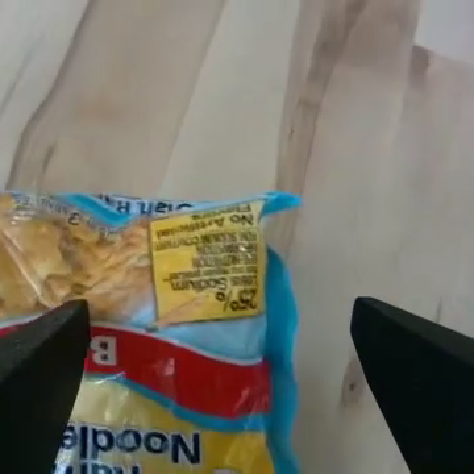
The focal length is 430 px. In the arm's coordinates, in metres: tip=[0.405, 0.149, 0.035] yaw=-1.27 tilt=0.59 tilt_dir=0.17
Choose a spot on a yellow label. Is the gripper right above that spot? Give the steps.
Yellow label: at (208, 265)
Where the gripper would land: (219, 316)
Error right in the image ≈ -0.003 m
Error up in the image ≈ 0.014 m
Image right, in the arm's axes = (cos(yaw), sin(yaw)) = (cos(-1.27), sin(-1.27)) = (0.296, -0.955)
Image up, in the arm's axes = (-sin(yaw), cos(yaw)) = (0.955, 0.296)
Move = error right × image right + error up × image up = -0.003 × (0.296, -0.955) + 0.014 × (0.955, 0.296) = (0.012, 0.007) m
New position = tip + move = (0.405, 0.149) + (0.012, 0.007) = (0.417, 0.156) m
Distance to move = √(0.012² + 0.007²) = 0.014 m
Lined up (within 0.02 m)? 0.014 < 0.02, so yes
